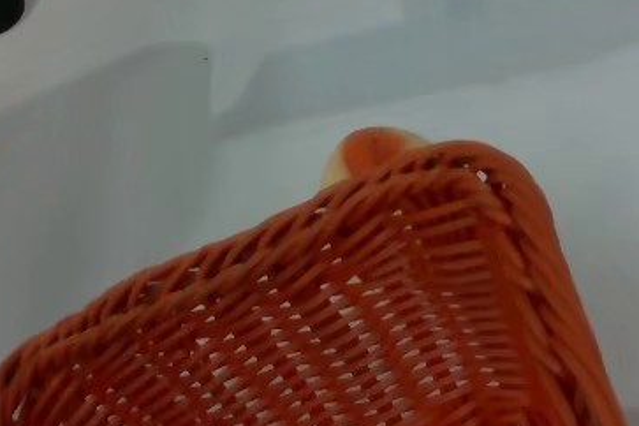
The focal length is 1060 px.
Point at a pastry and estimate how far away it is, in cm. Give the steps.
Location: (368, 150)
Endpoints: (324, 174), (404, 130)
Apparent size = sqrt((404 - 324)^2 + (174 - 130)^2) = 91 px
True size: about 3.8 cm
Depth = focal length * true size / apparent size = 1060 * 3.8 / 91 = 44.3 cm
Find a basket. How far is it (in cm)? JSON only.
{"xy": [344, 411], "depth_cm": 35.5}
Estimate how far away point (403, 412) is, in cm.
35.7
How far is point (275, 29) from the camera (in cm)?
55.5
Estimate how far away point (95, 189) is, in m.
0.496
